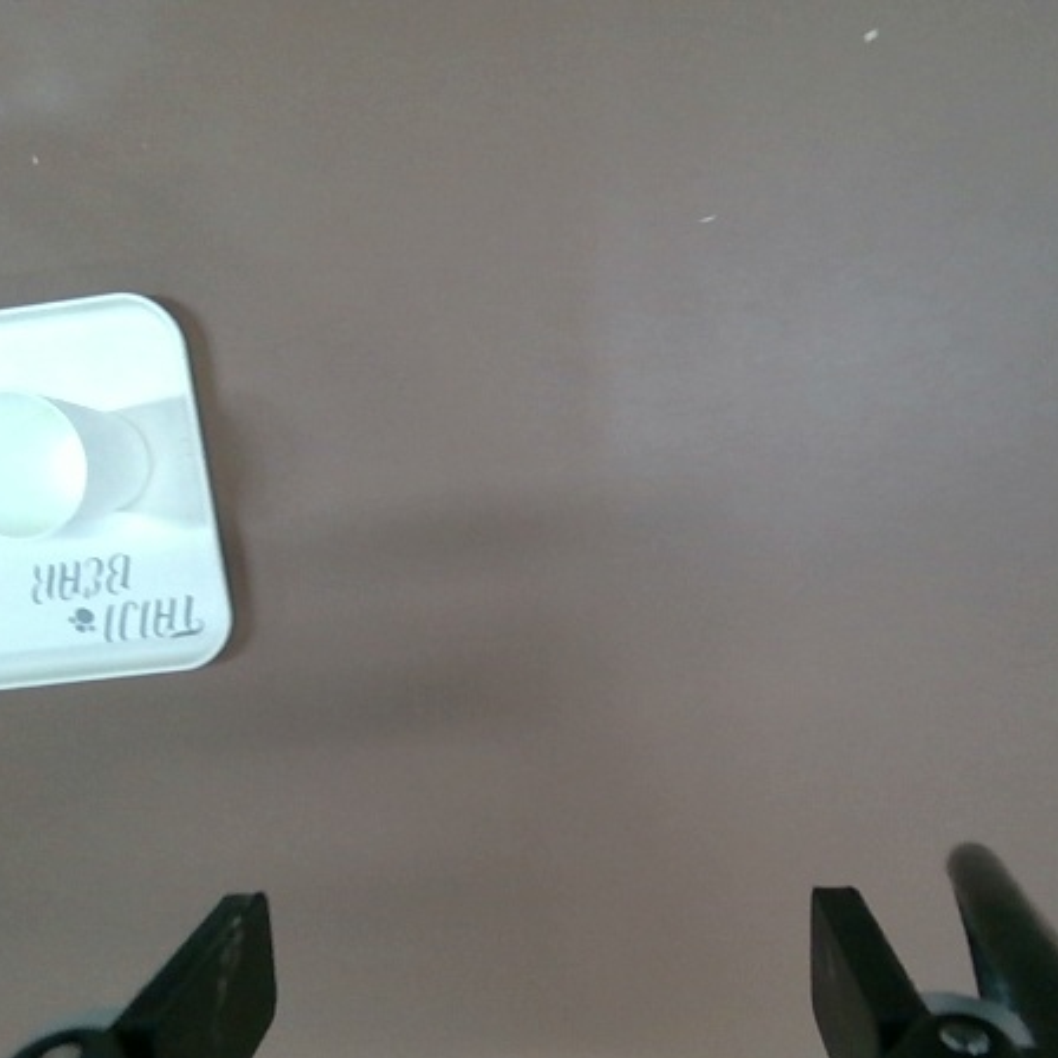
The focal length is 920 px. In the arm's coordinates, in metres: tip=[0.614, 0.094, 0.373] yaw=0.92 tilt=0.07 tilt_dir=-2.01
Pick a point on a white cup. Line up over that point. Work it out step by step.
White cup: pixel (36, 461)
Where the gripper would land: (623, 589)
Gap right in the image ≈ -0.307 m
Gap up in the image ≈ 0.078 m
Image right, in the arm's axes = (cos(yaw), sin(yaw)) = (cos(0.92), sin(0.92)) = (0.606, 0.796)
Image up, in the arm's axes = (-sin(yaw), cos(yaw)) = (-0.796, 0.606)
Move = gap right × image right + gap up × image up = -0.307 × (0.606, 0.796) + 0.078 × (-0.796, 0.606) = (-0.248, -0.197) m
Target = tip + move = (0.614, 0.094) + (-0.248, -0.197) = (0.366, -0.103) m
Distance to move = √((-0.248)² + (-0.197)²) = 0.317 m
Already lined up (within 0.02 m)? 0.317 ≥ 0.02, so no
